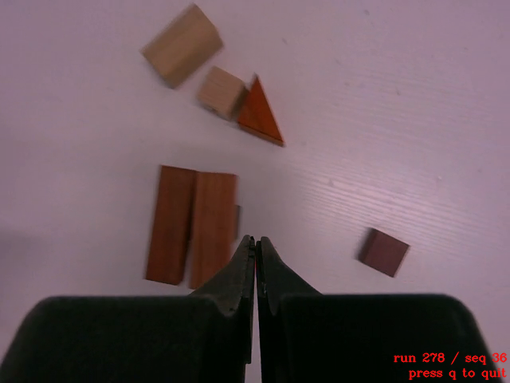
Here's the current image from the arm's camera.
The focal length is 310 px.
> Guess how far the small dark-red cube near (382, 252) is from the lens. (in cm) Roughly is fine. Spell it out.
twenty-five centimetres
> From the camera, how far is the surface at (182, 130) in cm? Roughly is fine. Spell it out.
twenty-eight centimetres
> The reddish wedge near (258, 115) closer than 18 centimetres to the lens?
no
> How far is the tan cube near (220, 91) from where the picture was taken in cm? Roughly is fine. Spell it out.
twenty-five centimetres
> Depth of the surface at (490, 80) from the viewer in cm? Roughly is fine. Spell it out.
twenty-five centimetres
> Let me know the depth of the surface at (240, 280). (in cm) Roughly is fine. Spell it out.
nine centimetres
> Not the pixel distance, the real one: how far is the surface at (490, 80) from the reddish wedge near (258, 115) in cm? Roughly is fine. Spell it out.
nineteen centimetres
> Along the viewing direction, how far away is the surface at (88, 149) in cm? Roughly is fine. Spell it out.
twenty-nine centimetres
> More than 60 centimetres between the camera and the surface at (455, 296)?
no
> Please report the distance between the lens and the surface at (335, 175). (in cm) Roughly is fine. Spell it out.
twenty-seven centimetres
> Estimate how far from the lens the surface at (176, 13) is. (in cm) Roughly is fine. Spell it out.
twenty-eight centimetres
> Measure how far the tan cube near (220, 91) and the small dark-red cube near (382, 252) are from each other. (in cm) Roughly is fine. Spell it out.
eighteen centimetres
